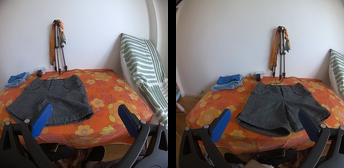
| depth reading for the tripod at (281, 54) | 63 cm |
| depth reading for the point at (233, 118) | 35 cm |
| depth reading for the power strip at (262, 73) | 74 cm |
| depth reading for the orange flowered cloth at (214, 103) | 45 cm |
| depth reading for the point at (259, 103) | 42 cm |
